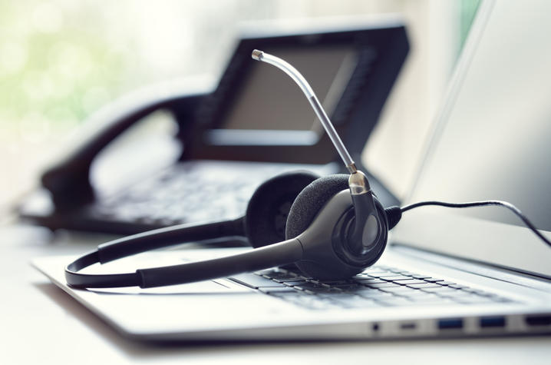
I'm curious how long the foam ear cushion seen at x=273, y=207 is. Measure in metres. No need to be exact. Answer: 0.05
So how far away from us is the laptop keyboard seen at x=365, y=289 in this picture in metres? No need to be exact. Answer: 0.52
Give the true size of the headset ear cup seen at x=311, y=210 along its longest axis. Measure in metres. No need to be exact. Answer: 0.05
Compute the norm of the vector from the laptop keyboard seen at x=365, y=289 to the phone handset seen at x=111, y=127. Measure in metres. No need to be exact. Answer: 0.48
